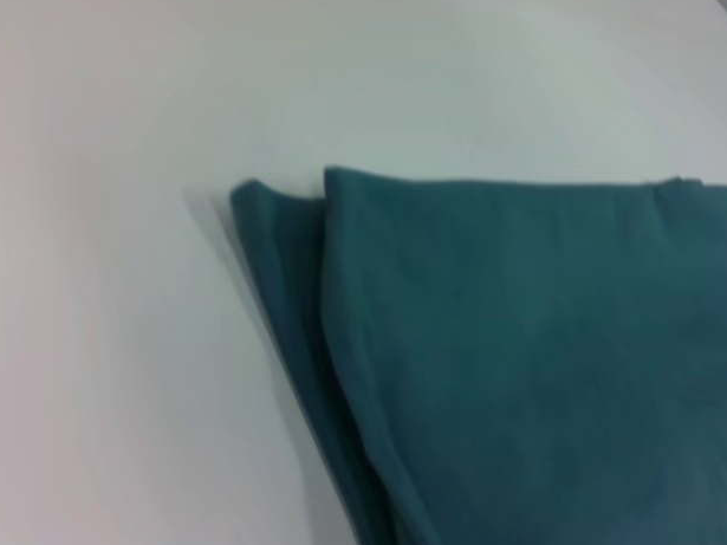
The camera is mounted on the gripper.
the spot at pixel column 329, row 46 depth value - 40 centimeters
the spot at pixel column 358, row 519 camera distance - 24 centimeters
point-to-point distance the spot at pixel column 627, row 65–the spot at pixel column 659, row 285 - 27 centimeters
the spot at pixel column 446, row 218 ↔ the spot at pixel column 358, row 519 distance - 16 centimeters
